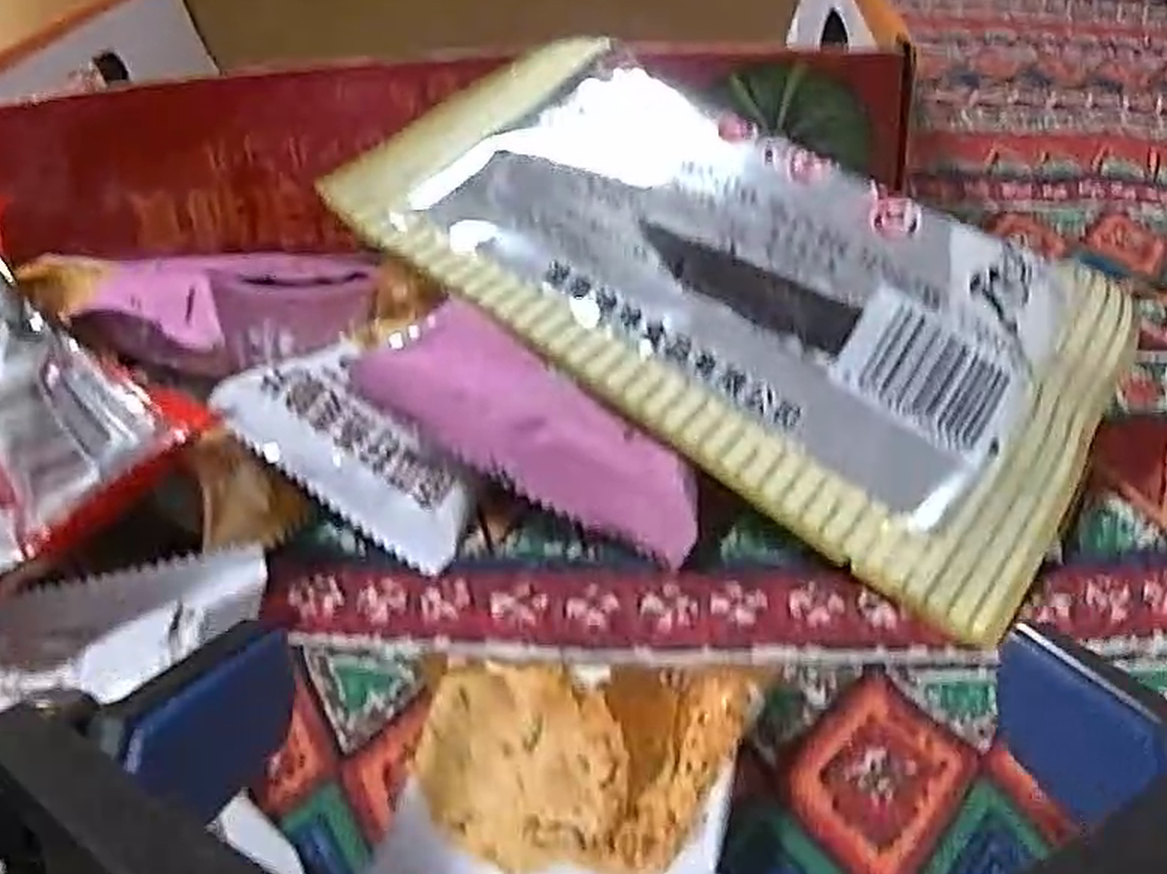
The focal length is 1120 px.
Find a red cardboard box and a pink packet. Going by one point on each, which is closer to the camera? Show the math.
Red cardboard box: at (260, 75), depth ~ 29.8 cm
Pink packet: at (461, 380), depth ~ 22.4 cm
Depths: 22.4 < 29.8
Closer to the camera: pink packet
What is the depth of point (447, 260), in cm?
24.3
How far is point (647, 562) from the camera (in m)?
0.222
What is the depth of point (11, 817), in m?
0.075
